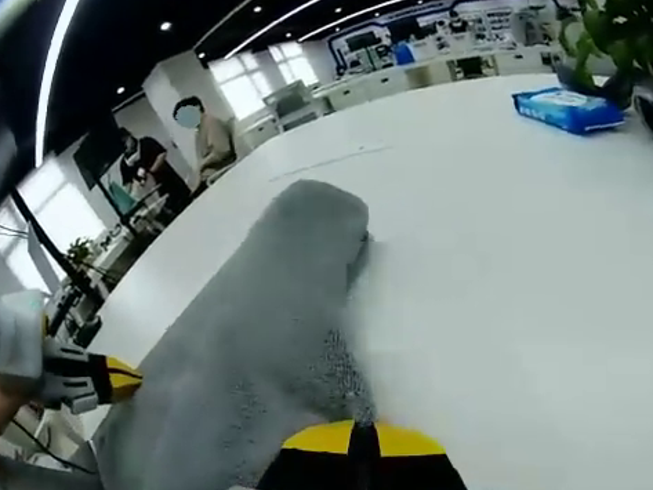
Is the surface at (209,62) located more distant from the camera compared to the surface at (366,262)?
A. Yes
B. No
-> A
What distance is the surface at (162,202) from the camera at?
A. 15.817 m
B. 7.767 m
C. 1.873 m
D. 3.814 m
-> C
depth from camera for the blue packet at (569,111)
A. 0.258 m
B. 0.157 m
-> A
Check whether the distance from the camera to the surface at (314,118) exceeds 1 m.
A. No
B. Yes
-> B
